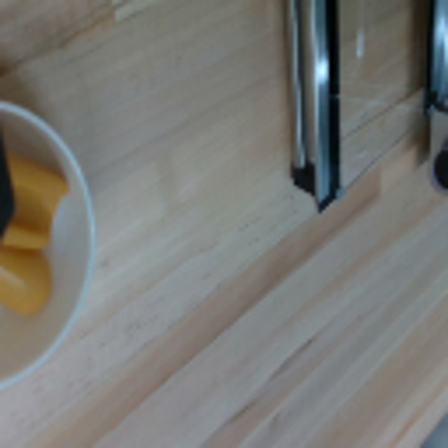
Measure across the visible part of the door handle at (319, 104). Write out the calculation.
Physical size ≈ 3.4 cm
Endpoints: (297, 105), (339, 104)
Size in the image = √((339 − 297)² + (105 − 104)²) = 42 px
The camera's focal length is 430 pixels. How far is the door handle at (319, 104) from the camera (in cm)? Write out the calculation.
Distance = focal length × physical size ÷ size in the image = 430 × 3.4 ÷ 42 = 34.8 cm
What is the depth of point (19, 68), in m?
0.260
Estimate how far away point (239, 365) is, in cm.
41.7
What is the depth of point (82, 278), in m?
0.266
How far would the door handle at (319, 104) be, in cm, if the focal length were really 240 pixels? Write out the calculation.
Distance = focal length × physical size ÷ size in the image = 240 × 3.4 ÷ 42 = 19.4 cm
